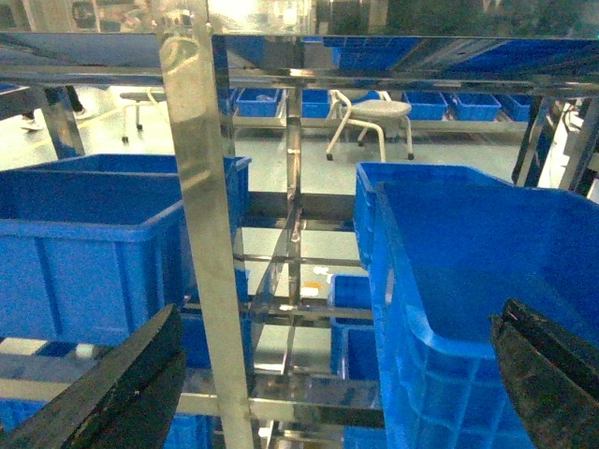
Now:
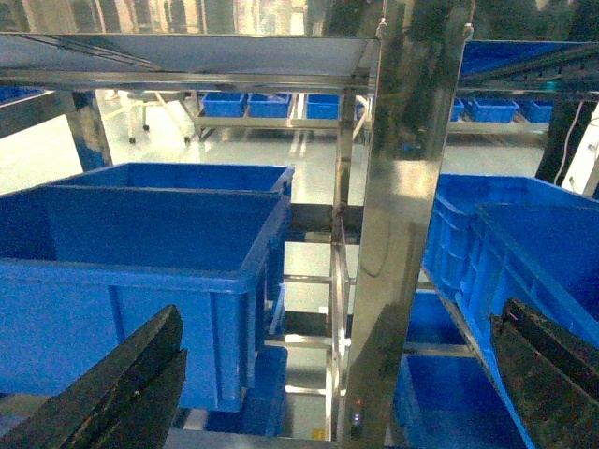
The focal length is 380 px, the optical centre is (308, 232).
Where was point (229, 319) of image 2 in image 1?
[135, 265]
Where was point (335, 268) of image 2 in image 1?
[275, 246]
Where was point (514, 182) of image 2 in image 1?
[454, 171]
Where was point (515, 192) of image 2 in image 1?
[455, 180]
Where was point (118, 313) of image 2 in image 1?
[46, 261]
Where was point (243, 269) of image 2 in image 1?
[144, 224]
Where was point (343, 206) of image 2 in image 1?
[296, 193]
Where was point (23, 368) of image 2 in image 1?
out of view
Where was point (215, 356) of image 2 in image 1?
[126, 298]
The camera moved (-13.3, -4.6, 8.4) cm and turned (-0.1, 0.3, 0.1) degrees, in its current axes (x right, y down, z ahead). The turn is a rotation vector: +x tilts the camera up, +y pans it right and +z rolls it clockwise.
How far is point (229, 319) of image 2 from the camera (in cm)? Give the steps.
Same point in image 1: (135, 265)
Lens distortion: small
Without the rotation = (135, 265) rotated by (0.1, -0.3, -0.1) degrees = (133, 265)
Shift in x = 133 − 229 = -96 px
Pixels from centre = 133 − 308 = -175 px
Depth = (focal length × move right − pixels from centre × move ahead) / shift = (380 × (-13.3) − (-175) × 8.4) / (-96) = (-5054 − (-1470)) / (-96) = -3584 / (-96) = 37.3 cm
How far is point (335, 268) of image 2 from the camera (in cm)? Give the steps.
Same point in image 1: (275, 246)
Lens distortion: small
Without the rotation = (275, 246) rotated by (0.1, -0.3, -0.1) degrees = (273, 245)
Shift in x = 273 − 335 = -62 px
Pixels from centre = 273 − 308 = -35 px
Depth = (focal length × move right − pixels from centre × move ahead) / shift = (380 × (-13.3) − (-35) × 8.4) / (-62) = (-5054 − (-294)) / (-62) = -4760 / (-62) = 76.8 cm
